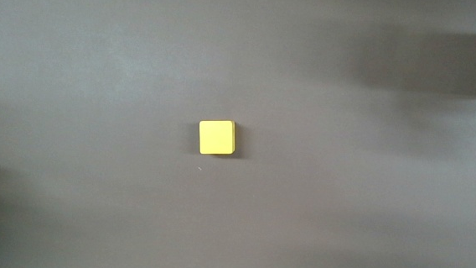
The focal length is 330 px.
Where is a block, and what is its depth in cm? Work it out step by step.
Location: (216, 138)
Endpoints: (199, 137), (235, 137)
Apparent size = 235 - 199 = 36 px
Physical size ≈ 5.4 cm
Depth = focal length · physical size / apparent size = 330 · 5.4 / 36 = 49.5 cm
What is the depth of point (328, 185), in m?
0.539
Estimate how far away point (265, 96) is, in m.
0.526
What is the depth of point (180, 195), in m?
0.556
